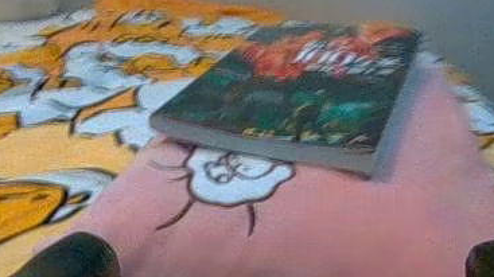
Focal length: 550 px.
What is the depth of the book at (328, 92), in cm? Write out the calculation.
True span ≈ 15.0 cm
Edge pixels: (205, 72), (410, 106)
Span in the image = √((410 − 205)² + (106 − 72)²) = 208 px
Depth = focal length × true span ÷ span in the image = 550 × 15.0 ÷ 208 = 39.7 cm
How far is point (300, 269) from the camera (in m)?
0.275
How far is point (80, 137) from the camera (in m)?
0.592
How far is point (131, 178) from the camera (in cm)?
32.5
